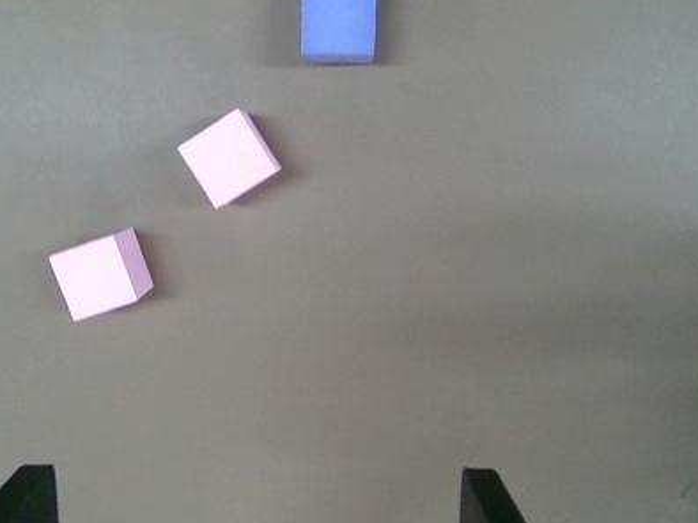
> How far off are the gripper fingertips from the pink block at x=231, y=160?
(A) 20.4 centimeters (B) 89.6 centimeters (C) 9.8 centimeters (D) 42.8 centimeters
D
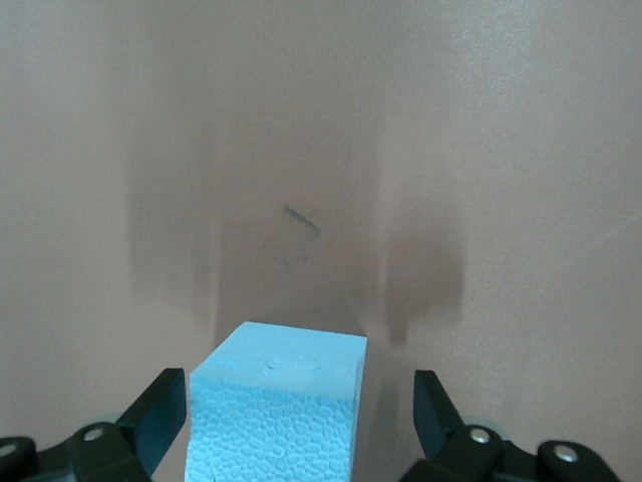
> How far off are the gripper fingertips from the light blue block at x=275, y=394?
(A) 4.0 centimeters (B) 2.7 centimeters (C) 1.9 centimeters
A
